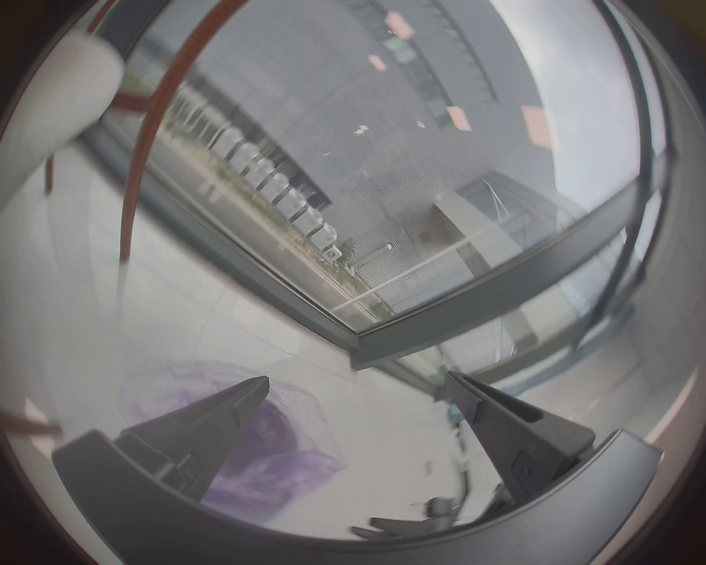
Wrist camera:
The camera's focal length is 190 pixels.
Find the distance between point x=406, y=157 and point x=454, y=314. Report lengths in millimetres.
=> Roughly 565 millimetres in a straight line.
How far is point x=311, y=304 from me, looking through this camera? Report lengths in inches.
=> The depth is 28.4 inches.
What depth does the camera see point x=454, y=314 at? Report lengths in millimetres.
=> Maybe 673 millimetres.
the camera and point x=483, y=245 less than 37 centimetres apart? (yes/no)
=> No.
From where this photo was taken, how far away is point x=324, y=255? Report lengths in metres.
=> About 0.617 metres from the camera.
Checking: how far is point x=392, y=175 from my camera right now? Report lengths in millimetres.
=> That's 458 millimetres.
